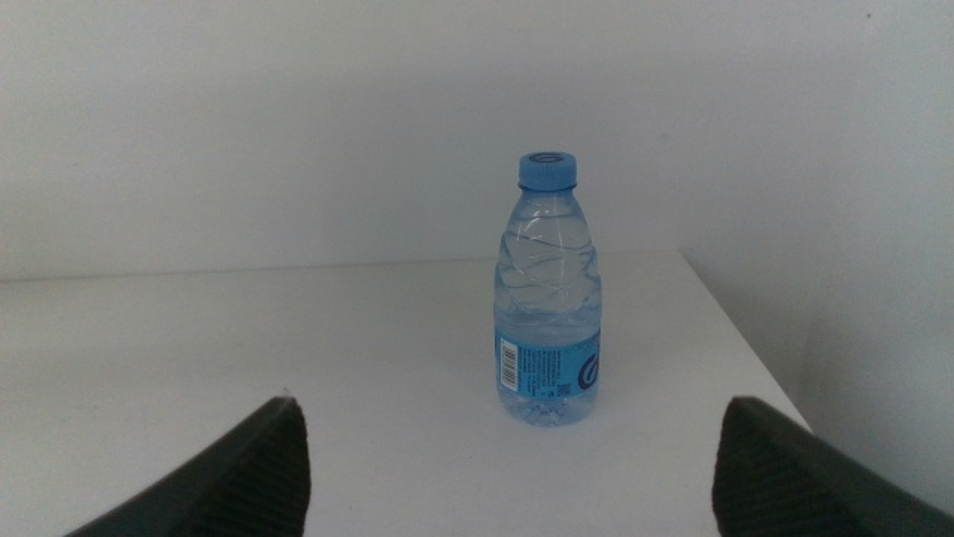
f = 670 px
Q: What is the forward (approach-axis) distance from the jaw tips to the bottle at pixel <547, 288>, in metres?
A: about 0.261m
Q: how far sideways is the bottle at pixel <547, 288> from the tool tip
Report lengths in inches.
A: 1.3in to the right
